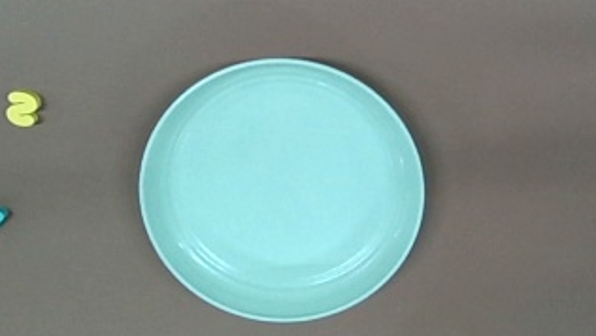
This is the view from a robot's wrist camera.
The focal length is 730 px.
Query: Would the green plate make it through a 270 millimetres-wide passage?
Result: Yep.
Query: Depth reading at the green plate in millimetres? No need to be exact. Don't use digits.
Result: Five hundred thirty-one millimetres.
